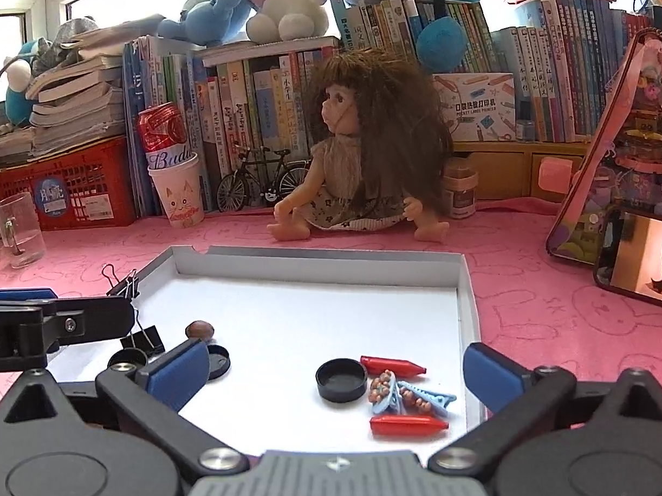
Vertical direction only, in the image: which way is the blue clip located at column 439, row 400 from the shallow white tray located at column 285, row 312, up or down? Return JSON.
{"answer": "down"}
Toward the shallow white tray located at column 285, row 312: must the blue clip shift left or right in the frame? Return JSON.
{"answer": "left"}
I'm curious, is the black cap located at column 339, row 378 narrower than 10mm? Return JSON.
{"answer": false}
